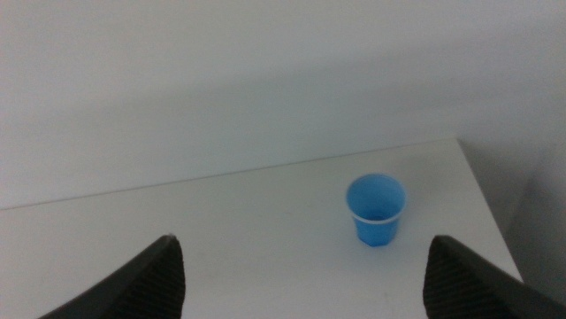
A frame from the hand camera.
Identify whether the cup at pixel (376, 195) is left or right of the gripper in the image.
For the cup at pixel (376, 195), it's right.
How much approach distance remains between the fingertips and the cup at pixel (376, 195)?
Close to 0.350 m.
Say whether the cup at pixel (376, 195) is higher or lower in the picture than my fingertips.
In the picture, the cup at pixel (376, 195) appears higher than the fingertips.
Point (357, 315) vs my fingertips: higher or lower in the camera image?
Point (357, 315) is lower in the camera image.
